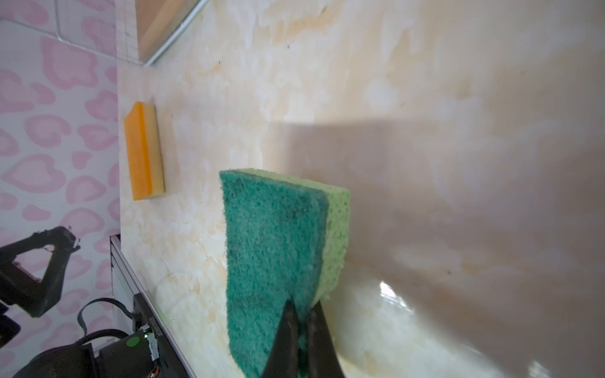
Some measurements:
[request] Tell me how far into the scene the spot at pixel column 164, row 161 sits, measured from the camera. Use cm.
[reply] 28 cm
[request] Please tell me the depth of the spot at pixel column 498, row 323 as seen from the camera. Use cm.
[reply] 8 cm
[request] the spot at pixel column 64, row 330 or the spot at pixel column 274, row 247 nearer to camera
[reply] The spot at pixel column 274, row 247
